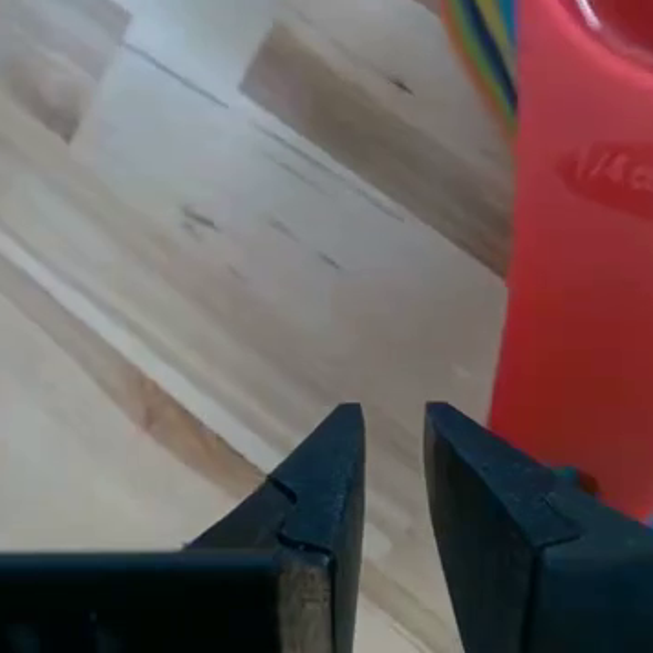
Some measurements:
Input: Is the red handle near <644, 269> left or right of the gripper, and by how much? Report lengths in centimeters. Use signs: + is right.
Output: 3.2
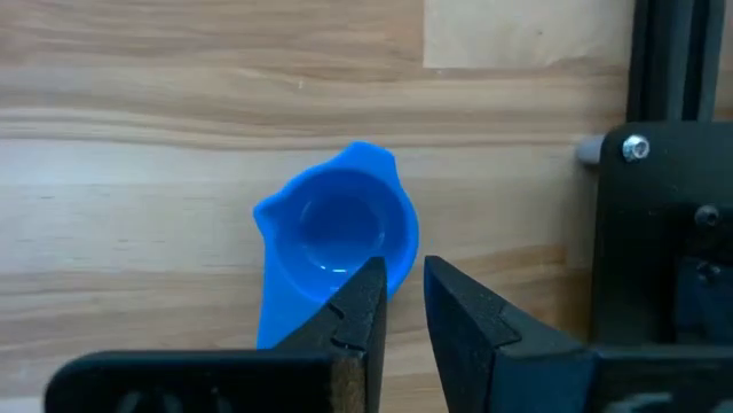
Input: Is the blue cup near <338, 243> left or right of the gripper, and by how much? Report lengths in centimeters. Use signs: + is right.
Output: -2.4
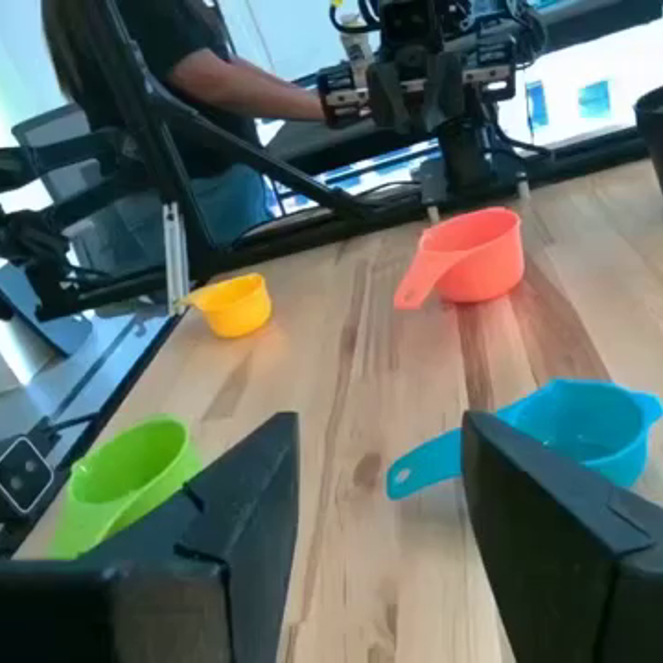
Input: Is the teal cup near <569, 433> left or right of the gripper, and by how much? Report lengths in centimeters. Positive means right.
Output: 11.5
